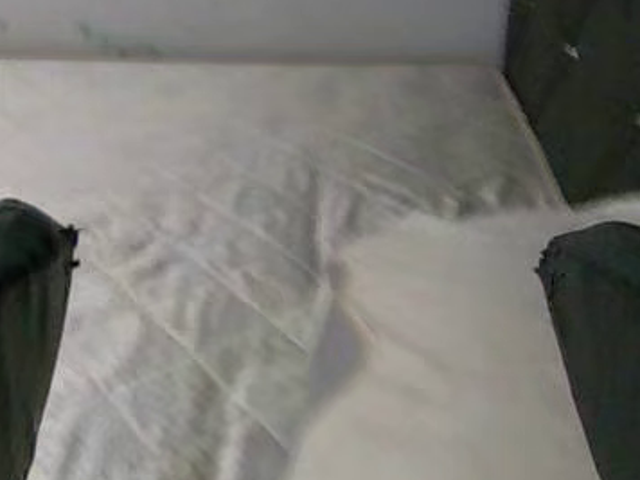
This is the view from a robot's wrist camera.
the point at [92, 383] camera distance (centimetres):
66.6
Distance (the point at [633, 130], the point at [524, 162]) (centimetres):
28.7
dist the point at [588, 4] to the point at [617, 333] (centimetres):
88.8
